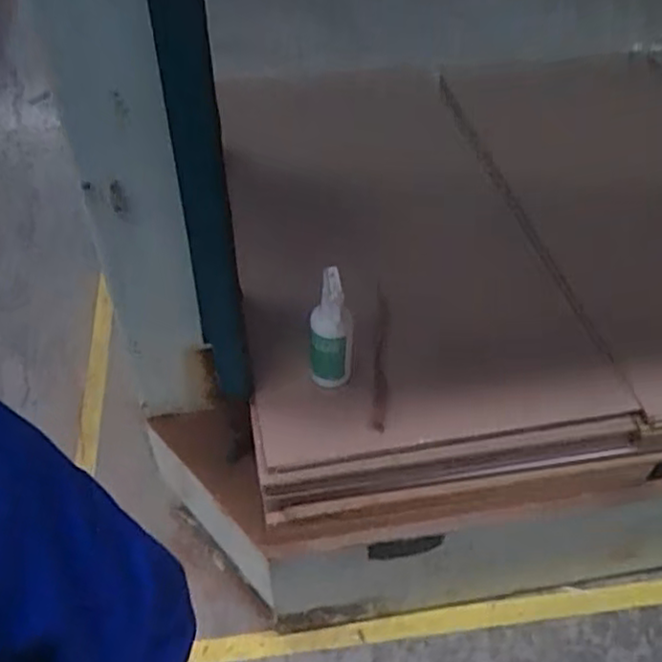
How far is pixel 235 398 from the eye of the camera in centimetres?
126.1

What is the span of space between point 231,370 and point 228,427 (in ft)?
0.416

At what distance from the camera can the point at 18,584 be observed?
0.841 feet

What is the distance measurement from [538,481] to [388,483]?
264mm

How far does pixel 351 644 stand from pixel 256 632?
0.190 meters

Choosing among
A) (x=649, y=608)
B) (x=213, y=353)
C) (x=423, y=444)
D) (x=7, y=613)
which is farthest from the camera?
(x=649, y=608)

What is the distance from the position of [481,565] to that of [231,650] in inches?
20.25

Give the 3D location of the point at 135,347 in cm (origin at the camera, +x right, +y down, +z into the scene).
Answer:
(-33.8, 2.9, 122.4)

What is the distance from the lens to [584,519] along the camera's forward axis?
1287mm

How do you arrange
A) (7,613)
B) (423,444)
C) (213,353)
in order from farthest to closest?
(213,353), (423,444), (7,613)

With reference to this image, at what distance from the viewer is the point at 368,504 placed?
3.747ft

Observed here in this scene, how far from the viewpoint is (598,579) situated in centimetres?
148.4

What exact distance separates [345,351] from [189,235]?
0.952 feet

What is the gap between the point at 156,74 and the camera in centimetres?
85.1

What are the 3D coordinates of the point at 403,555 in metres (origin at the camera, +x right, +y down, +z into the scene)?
(0.124, 0.385, 1.215)

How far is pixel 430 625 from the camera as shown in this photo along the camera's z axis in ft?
4.668

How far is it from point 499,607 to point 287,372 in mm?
709

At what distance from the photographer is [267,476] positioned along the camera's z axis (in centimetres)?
107.6

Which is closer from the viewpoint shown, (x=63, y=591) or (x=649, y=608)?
(x=63, y=591)

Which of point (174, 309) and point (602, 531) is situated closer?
point (174, 309)

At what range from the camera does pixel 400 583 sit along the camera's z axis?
125.5 centimetres

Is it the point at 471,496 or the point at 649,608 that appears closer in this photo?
the point at 471,496

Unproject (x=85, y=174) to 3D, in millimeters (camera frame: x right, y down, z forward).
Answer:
(-334, -213, 964)
